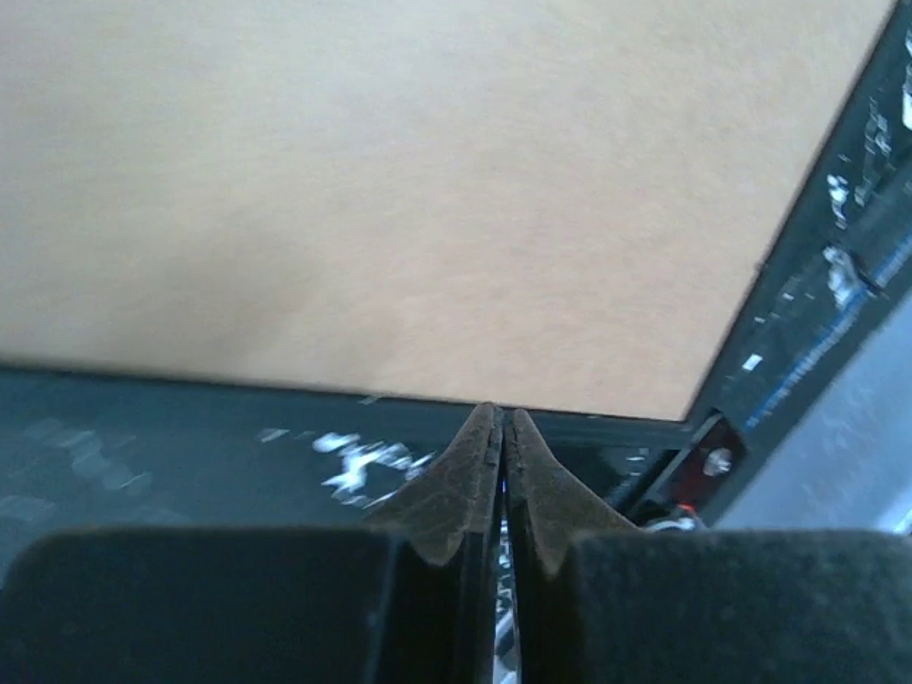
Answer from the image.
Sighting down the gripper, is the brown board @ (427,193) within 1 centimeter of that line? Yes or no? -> no
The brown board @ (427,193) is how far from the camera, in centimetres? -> 20.6
